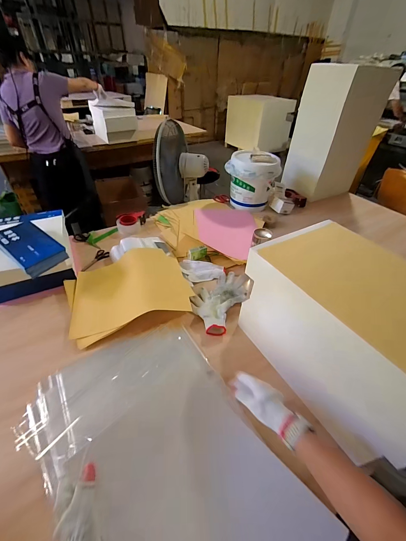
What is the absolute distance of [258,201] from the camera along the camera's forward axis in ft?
4.260

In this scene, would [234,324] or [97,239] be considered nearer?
[234,324]

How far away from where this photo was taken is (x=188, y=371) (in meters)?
0.588

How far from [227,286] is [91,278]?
480 mm

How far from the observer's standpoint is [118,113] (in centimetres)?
203.3

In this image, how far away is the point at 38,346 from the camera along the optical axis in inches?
28.74

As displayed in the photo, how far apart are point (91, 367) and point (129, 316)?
0.167 metres

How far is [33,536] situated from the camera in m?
0.432

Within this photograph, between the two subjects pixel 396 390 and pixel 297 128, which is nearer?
pixel 396 390

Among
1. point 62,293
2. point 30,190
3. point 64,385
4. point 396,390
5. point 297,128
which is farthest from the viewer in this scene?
point 30,190

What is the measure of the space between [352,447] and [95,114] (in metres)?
2.662

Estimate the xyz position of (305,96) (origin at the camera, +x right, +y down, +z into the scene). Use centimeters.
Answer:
(54.0, -91.3, 127.7)

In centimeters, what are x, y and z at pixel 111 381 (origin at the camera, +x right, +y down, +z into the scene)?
(-23.5, 28.7, 62.6)

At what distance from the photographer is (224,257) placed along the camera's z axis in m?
0.984

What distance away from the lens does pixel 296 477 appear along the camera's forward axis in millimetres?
460

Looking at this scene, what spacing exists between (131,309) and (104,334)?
0.333 ft

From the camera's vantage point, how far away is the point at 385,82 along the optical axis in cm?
116.9

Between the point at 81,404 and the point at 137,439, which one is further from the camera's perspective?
the point at 81,404

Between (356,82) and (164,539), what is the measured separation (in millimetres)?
1710

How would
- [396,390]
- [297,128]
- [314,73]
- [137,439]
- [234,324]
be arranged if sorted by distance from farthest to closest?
[297,128], [314,73], [234,324], [137,439], [396,390]

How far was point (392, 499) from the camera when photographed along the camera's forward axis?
333mm

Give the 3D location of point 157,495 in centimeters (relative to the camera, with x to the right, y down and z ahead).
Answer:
(-8.6, 42.0, 45.5)

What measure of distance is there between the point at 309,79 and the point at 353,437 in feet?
5.023
